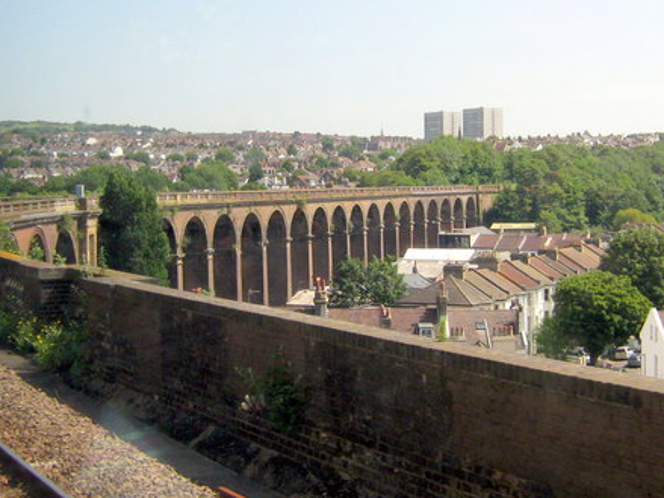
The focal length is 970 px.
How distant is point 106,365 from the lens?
1084 centimetres

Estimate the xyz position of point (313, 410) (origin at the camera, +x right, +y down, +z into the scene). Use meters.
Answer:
(-0.14, 1.29, 7.70)

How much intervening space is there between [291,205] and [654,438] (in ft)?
174

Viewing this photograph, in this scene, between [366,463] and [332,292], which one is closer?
[366,463]

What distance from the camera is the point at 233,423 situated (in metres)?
8.69

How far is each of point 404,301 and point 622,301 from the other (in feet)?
29.2

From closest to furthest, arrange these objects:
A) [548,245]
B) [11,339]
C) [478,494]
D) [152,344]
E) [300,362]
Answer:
1. [478,494]
2. [300,362]
3. [152,344]
4. [11,339]
5. [548,245]

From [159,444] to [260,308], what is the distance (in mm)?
1618

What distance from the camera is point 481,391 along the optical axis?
6.23 metres

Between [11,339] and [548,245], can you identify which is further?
[548,245]

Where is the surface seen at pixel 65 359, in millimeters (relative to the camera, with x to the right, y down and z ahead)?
(-3115, 1293, 11352)

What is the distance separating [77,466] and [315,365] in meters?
2.01

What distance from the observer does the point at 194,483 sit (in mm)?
7765

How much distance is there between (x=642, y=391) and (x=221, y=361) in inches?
176

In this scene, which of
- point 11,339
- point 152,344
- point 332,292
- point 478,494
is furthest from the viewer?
point 332,292

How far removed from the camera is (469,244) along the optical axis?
7399cm

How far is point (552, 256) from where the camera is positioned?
54.1 metres

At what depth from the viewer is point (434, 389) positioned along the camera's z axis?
6.57m

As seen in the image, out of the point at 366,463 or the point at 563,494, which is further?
the point at 366,463

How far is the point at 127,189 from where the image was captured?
38.1 m

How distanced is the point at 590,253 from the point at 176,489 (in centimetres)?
5318

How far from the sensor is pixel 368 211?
2855 inches

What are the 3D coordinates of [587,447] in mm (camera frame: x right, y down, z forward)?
(1478, 1145, 5567)
